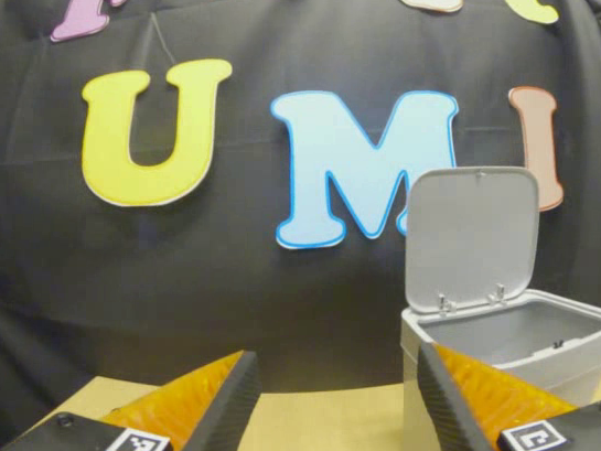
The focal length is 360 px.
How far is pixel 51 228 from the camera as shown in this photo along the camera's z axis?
657 millimetres

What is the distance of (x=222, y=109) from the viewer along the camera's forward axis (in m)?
0.676

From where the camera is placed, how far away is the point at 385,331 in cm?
69.8

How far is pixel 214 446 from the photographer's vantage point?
0.277 ft

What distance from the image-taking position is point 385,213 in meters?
0.682

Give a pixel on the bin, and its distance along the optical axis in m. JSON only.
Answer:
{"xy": [565, 376], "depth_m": 0.241}

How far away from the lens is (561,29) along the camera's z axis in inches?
28.41

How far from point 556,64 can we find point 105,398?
1535mm

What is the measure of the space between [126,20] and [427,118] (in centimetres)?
78.8

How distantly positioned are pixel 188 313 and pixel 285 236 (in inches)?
10.67

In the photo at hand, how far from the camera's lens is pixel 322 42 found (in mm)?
686

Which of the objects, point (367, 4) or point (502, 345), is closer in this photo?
point (502, 345)

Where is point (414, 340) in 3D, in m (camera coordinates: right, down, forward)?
(0.134, 0.161, 0.394)

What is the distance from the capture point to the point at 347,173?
2.223ft

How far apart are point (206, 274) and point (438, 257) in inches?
17.27

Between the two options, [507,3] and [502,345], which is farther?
[507,3]

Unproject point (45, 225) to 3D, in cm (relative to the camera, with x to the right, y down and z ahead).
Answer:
(-58.4, 1.8, 65.6)
